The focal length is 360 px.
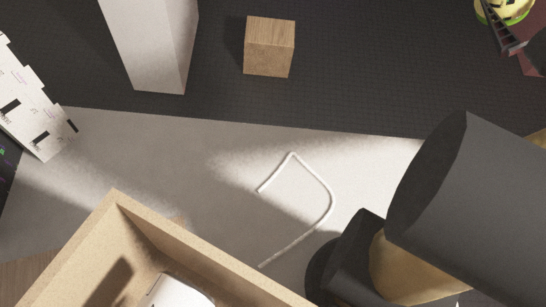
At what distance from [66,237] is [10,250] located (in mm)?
71

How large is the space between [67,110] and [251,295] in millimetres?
447

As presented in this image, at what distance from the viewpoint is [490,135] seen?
0.21 metres

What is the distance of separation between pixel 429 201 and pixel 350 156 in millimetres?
415

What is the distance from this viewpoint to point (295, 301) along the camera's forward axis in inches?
11.66

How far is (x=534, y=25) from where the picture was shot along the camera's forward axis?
1964 millimetres

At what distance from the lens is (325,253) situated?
1.649 ft

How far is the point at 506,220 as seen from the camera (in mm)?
194

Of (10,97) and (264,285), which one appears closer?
(264,285)

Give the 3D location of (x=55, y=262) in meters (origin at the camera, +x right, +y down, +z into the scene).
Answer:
(-0.177, 0.088, 0.291)

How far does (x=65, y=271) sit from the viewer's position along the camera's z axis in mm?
298

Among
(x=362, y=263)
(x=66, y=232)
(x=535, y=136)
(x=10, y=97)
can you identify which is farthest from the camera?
(x=66, y=232)

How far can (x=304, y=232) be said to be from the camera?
54.8 centimetres

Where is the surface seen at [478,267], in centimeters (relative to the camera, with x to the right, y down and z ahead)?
(12.0, 6.7, 21.0)

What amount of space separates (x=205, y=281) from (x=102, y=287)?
148 millimetres

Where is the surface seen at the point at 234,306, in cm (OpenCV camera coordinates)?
(-5.3, 20.9, 48.9)

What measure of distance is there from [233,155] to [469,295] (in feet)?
4.40

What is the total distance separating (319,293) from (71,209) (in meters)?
0.38

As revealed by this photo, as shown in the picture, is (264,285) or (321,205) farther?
(321,205)

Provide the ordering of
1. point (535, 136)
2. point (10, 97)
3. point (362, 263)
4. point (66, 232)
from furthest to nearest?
point (66, 232) > point (10, 97) > point (362, 263) > point (535, 136)

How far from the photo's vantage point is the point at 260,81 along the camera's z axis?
5.936 ft

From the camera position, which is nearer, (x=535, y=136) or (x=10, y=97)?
(x=535, y=136)

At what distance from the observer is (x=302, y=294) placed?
20.03 inches
